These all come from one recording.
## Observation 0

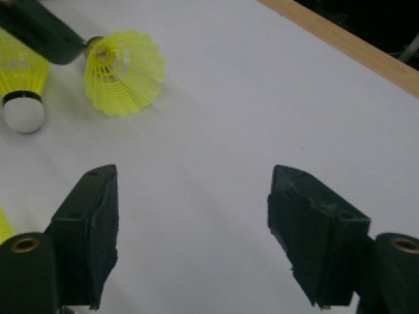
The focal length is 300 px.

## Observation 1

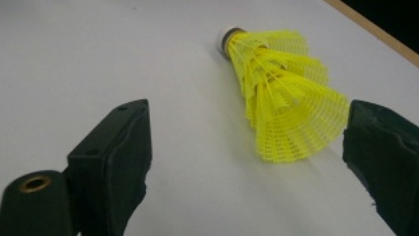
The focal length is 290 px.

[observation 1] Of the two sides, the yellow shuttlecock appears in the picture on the right.
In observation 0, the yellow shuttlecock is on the left.
